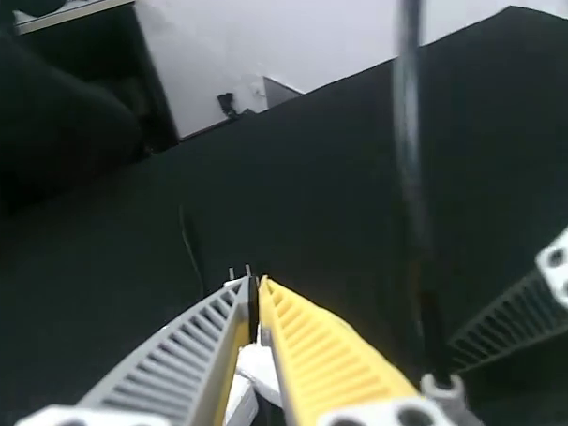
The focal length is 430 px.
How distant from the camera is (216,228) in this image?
37.1 cm

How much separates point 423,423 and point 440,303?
22.7 cm

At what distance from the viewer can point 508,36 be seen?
594mm

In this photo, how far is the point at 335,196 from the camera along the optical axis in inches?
15.10

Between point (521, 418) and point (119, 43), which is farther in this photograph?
point (119, 43)

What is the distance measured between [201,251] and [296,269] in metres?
0.083

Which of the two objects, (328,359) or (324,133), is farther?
(324,133)

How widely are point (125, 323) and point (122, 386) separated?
24.5 cm

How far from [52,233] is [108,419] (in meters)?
0.379

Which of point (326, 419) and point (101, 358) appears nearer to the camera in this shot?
point (326, 419)

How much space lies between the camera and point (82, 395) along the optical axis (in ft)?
0.880

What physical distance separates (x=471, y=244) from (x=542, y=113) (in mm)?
208

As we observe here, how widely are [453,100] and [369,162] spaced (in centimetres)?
14.6

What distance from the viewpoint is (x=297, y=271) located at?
322 millimetres

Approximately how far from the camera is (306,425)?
7.8cm

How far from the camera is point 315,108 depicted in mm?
515

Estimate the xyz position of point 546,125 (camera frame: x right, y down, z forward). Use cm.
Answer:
(25.4, -8.4, 41.8)

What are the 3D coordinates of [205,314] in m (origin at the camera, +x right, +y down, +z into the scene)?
(-0.020, 0.025, 0.107)

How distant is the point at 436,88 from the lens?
50.8 cm

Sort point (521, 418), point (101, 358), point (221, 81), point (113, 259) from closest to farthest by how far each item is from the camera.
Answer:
point (521, 418)
point (101, 358)
point (113, 259)
point (221, 81)

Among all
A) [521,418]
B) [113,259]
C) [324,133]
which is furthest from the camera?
[324,133]

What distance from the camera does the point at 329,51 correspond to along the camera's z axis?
1106 millimetres

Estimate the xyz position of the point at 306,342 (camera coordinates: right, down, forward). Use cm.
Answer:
(0.5, 2.9, 9.8)
